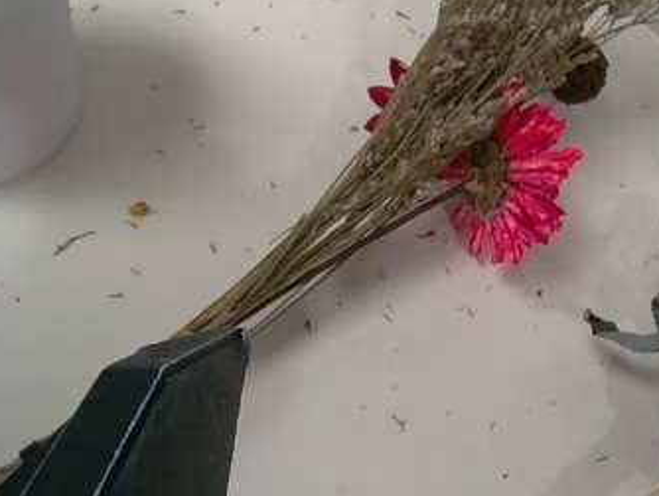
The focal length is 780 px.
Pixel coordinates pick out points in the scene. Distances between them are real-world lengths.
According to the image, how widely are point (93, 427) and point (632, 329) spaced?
0.225 metres

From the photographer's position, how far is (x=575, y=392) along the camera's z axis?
0.241m

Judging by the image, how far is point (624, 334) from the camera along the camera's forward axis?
0.822ft

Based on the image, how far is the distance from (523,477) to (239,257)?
10.8 centimetres

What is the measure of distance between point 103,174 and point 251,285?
6.2 centimetres

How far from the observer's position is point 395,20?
0.321 meters

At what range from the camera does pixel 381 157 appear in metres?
0.235

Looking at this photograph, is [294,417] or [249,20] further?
[249,20]

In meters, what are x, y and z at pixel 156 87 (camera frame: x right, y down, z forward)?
(-0.058, -0.054, 0.274)

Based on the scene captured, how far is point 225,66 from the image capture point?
0.287 metres

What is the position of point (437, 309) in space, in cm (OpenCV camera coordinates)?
(3.5, 2.0, 24.7)

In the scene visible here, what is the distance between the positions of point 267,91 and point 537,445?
153 millimetres

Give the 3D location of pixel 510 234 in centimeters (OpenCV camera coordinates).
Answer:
(5.8, -0.4, 24.6)

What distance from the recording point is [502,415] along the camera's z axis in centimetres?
23.2

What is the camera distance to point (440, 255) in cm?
25.8

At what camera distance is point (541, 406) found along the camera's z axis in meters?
0.236

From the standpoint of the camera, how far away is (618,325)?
0.258 meters

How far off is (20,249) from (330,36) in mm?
143

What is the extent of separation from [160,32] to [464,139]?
0.399 ft
